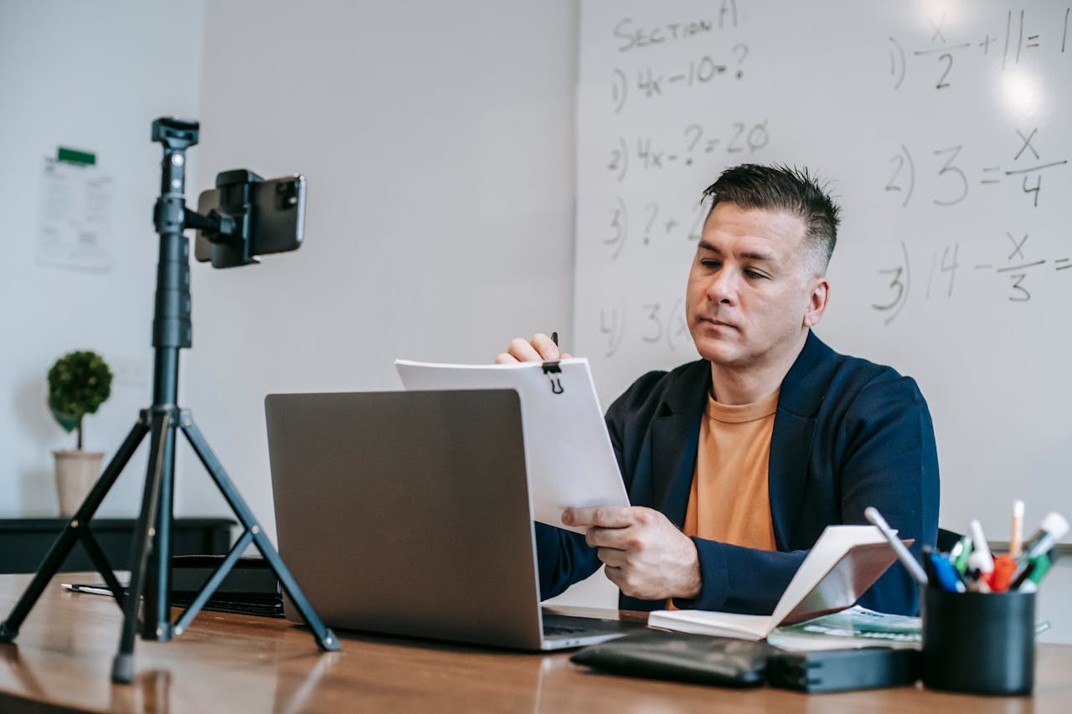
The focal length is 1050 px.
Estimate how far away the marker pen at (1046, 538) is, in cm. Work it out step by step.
Opposite edges: (1062, 515), (1027, 559)
True span across the view ~ 4.3 cm
Apparent span = sqrt((1062 - 1027)**2 + (559 - 515)**2) = 56 px
Depth = focal length * true span / apparent span = 1050 * 4.3 / 56 = 80.6 cm
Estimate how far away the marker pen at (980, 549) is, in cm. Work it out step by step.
Opposite edges: (980, 523), (980, 570)
True span across the view ~ 3.7 cm
Apparent span = 570 - 523 = 47 px
Depth = focal length * true span / apparent span = 1050 * 3.7 / 47 = 82.7 cm
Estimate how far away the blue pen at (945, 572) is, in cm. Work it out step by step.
Opposite edges: (934, 552), (958, 592)
True span across the view ~ 3.6 cm
Apparent span = sqrt((958 - 934)**2 + (592 - 552)**2) = 47 px
Depth = focal length * true span / apparent span = 1050 * 3.6 / 47 = 80.4 cm
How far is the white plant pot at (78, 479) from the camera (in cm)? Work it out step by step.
Opposite edges: (70, 449), (70, 517)
True span across the view ~ 18.3 cm
Apparent span = 517 - 449 = 68 px
Depth = focal length * true span / apparent span = 1050 * 18.3 / 68 = 282.6 cm
